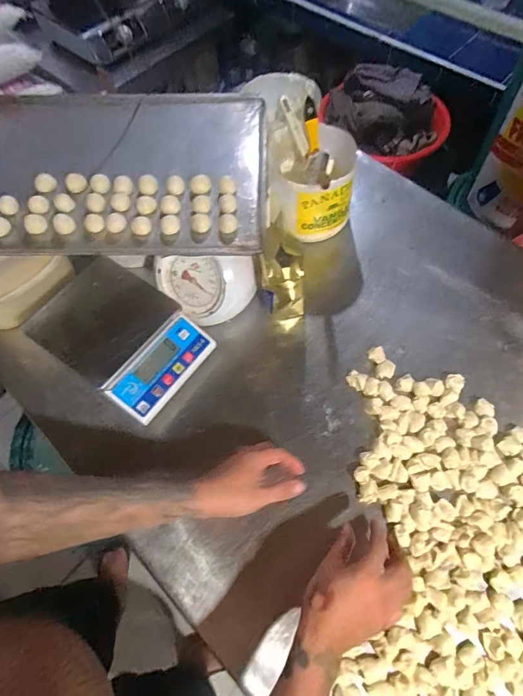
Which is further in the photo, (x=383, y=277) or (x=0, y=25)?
(x=0, y=25)

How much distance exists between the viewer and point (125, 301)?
65.5 cm

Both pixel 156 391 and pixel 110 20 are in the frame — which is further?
pixel 110 20

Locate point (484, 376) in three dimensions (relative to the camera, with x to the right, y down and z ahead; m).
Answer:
(0.372, 0.048, 0.651)

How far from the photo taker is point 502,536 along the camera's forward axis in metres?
0.532

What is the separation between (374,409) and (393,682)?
0.353 m

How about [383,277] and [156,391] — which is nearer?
[156,391]

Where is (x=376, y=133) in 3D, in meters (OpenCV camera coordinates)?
(0.338, -0.622, 1.179)

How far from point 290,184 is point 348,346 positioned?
289 mm

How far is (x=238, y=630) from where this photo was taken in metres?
0.538

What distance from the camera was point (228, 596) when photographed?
22.29 inches

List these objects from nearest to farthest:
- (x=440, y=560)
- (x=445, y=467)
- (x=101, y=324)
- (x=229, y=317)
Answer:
1. (x=440, y=560)
2. (x=445, y=467)
3. (x=101, y=324)
4. (x=229, y=317)

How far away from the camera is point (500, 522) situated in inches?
21.34

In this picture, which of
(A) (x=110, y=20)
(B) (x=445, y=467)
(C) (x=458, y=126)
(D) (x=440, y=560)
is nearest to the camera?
(D) (x=440, y=560)

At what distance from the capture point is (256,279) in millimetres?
691

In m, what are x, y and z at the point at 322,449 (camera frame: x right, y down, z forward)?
(0.096, 0.160, 0.618)

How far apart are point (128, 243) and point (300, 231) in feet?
1.071

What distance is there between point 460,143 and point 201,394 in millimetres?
1384

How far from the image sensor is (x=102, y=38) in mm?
1574

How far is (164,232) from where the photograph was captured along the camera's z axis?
0.584 metres

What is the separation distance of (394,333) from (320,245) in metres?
0.236

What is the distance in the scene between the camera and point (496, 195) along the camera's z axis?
1.027 metres

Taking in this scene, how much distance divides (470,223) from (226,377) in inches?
23.27
